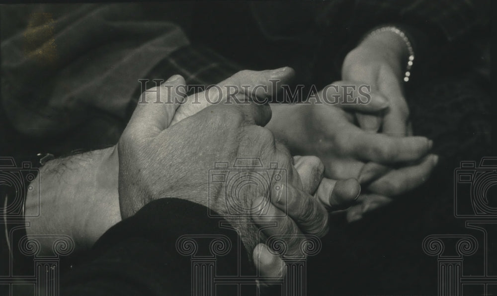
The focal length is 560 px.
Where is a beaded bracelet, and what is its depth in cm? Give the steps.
Pixel: (406, 42)
Edges: (386, 26), (412, 66)
Apparent size = √((412 - 386)² + (66 - 26)²) = 48 px
True size ≈ 3.8 cm
Depth = focal length × true size / apparent size = 560 × 3.8 / 48 = 44.3 cm
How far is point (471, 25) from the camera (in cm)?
44.9
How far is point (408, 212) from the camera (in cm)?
42.6
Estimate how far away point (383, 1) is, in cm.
44.9
